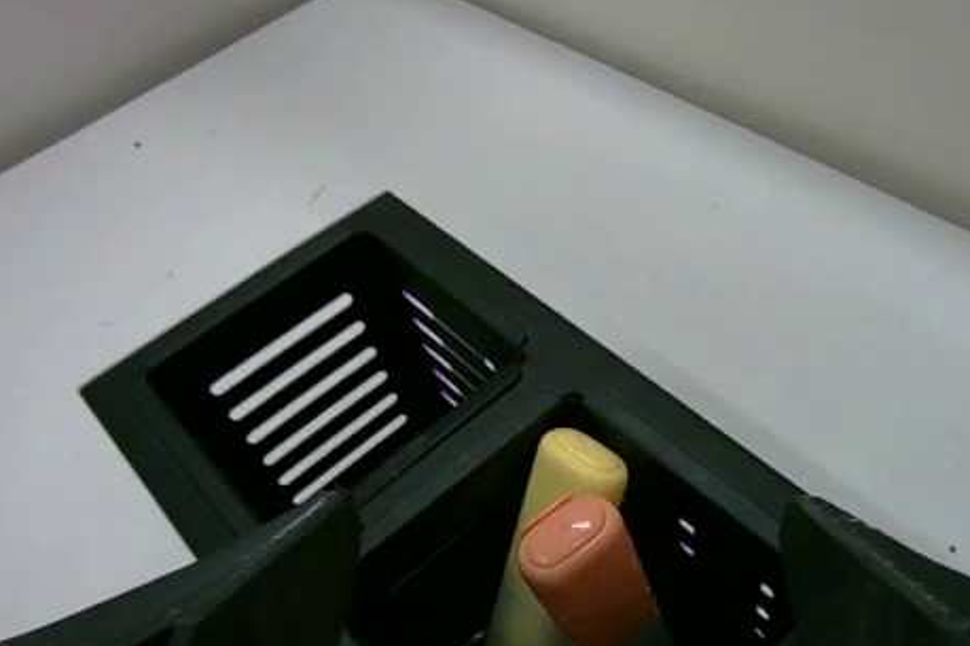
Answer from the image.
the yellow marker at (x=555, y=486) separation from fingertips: 4.3cm
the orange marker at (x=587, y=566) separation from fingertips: 2.3cm
